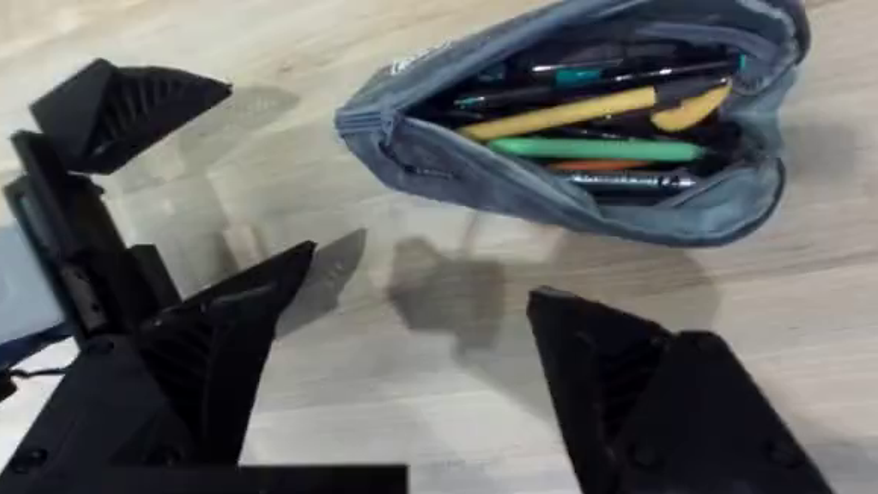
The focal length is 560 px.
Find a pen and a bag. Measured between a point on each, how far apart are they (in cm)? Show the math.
Pen: at (663, 96), depth: about 27.8 cm
Bag: at (431, 164), depth: about 28.9 cm
Gap across the image: about 12.0 cm
Depth gap = 28.9 - 27.8 = 1.1 cm
Straight-line distance = sqrt(gap across the image^2 + depth gap^2) = sqrt(12.0^2 + 1.1^2) = 12.1 cm
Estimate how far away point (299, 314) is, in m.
0.398
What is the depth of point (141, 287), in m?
0.320
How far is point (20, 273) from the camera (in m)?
0.281
